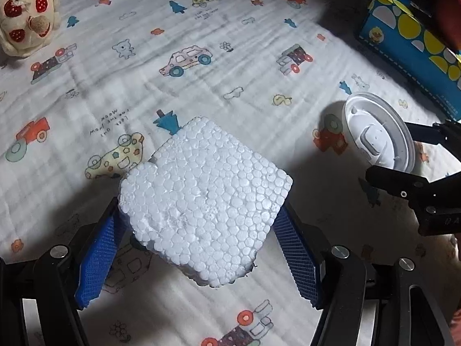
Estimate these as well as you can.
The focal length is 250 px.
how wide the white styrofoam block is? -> Around 59 mm.
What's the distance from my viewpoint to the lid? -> Around 207 mm.
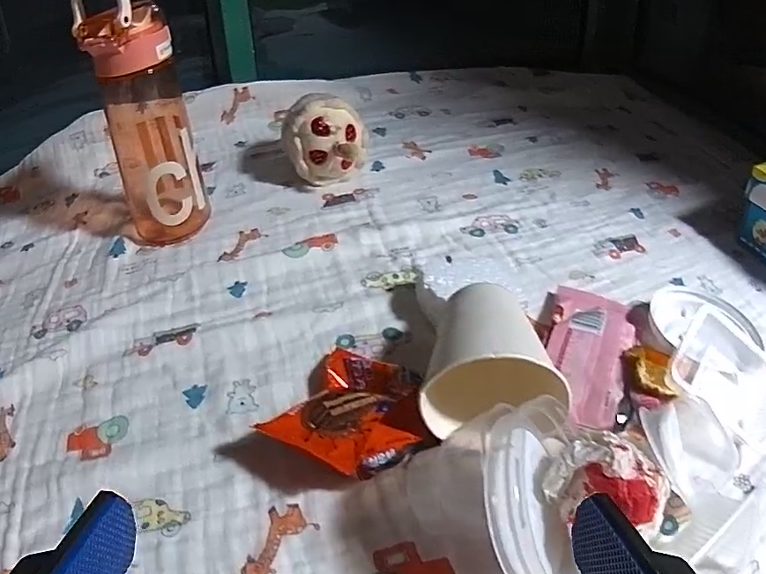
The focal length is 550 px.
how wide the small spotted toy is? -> Around 81 mm.
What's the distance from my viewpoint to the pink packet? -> Around 322 mm.
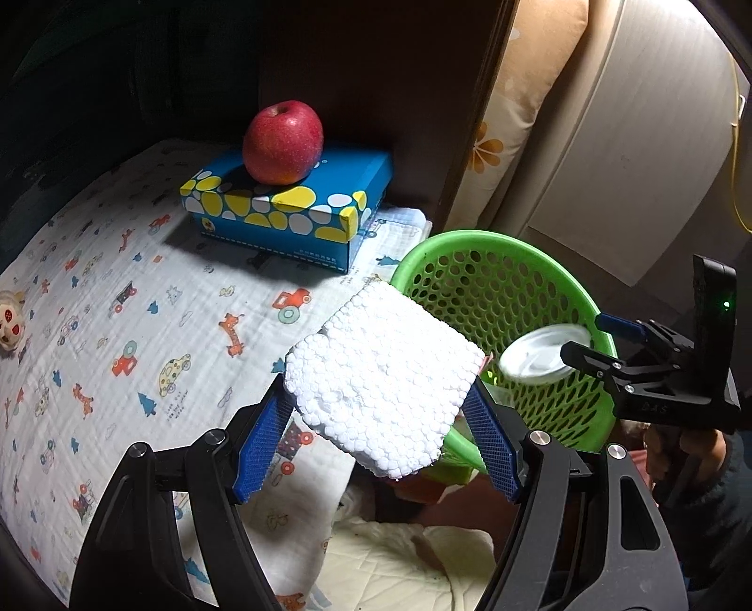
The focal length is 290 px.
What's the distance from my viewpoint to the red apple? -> Around 221 mm.
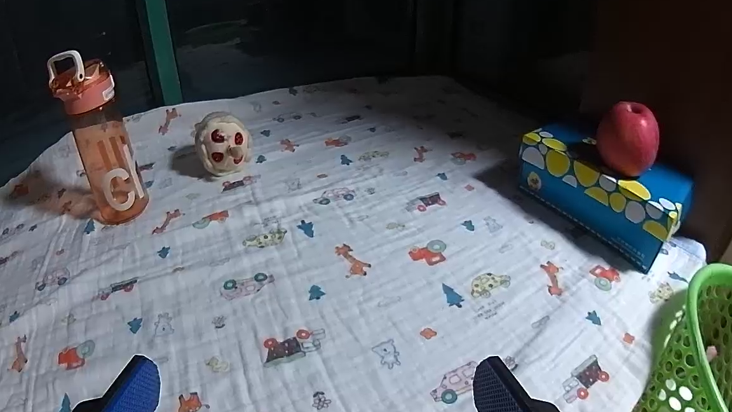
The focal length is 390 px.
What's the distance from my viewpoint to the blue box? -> Around 350 mm.
